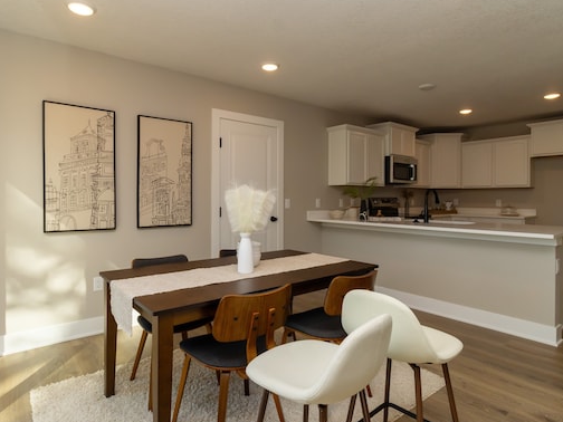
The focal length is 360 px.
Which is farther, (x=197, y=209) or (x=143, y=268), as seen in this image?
(x=197, y=209)

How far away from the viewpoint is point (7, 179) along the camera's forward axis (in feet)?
8.46

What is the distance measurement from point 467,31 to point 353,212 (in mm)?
2745

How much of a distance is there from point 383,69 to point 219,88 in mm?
1631

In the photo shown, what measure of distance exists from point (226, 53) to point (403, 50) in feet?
4.78

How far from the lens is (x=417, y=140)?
19.6ft

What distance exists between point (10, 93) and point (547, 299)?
449 centimetres

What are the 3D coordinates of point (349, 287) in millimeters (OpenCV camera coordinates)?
(361, 412, 1949)

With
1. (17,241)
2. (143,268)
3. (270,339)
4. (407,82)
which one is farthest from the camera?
(407,82)

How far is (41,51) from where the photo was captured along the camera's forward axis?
269cm

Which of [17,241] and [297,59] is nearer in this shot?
[17,241]

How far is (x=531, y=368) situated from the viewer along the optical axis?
256 cm

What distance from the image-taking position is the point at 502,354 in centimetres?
279

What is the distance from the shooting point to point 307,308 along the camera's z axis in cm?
382

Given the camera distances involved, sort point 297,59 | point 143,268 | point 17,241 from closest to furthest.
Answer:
point 143,268 → point 17,241 → point 297,59

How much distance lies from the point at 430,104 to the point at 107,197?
3.93m

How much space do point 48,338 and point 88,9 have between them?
2448mm

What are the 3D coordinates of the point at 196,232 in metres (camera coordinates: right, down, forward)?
(-0.87, 0.22, 3.58)

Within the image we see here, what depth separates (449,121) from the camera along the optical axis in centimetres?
560

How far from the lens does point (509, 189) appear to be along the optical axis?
6002 mm

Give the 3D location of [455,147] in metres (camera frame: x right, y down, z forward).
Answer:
(2.87, -1.05, 6.09)

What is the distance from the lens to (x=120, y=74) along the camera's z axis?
3.07m

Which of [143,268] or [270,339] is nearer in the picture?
[270,339]
